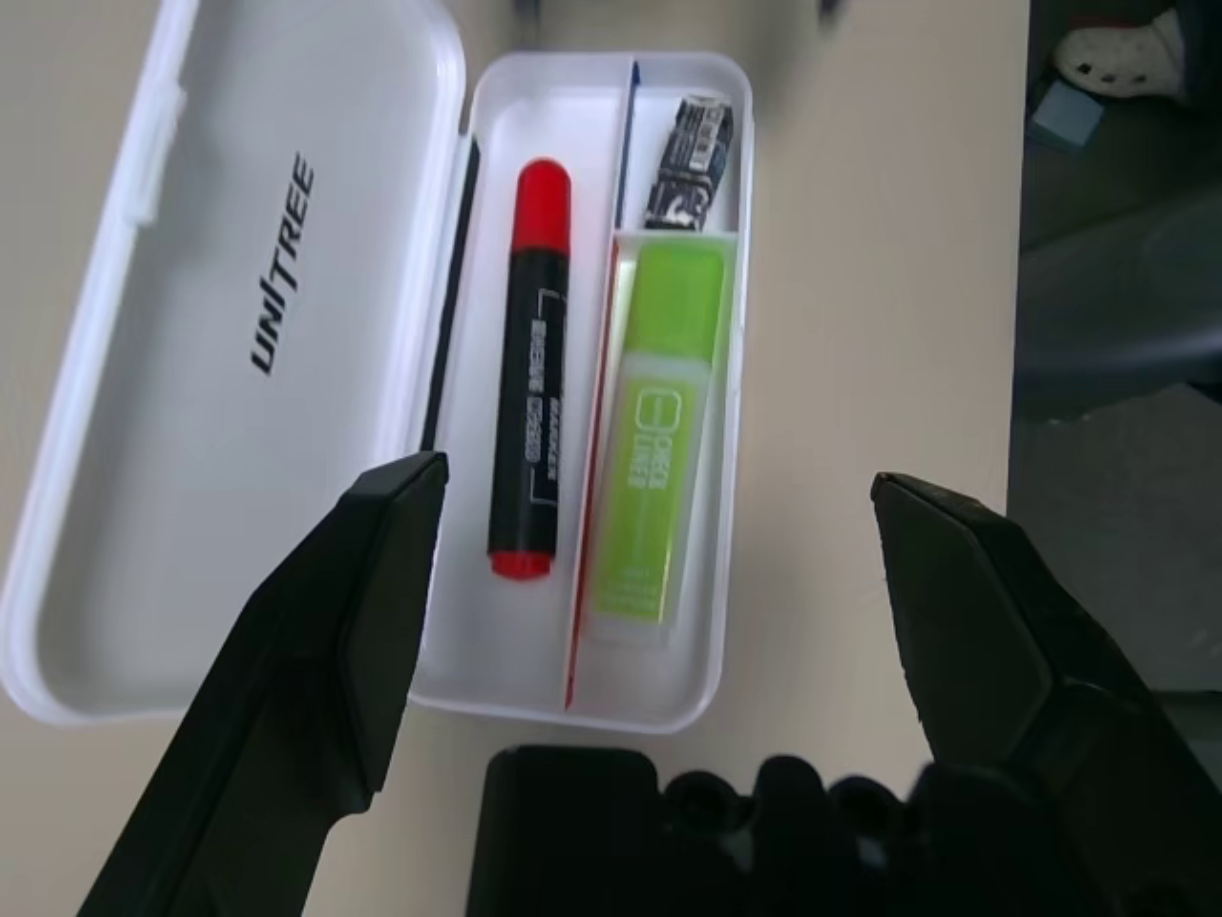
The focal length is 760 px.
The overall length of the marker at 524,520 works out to 12.5 cm.
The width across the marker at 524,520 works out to 1.6 cm.
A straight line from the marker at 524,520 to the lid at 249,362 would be 7.5 cm long.
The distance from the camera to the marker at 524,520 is 19.6 cm.
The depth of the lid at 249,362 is 16.7 cm.
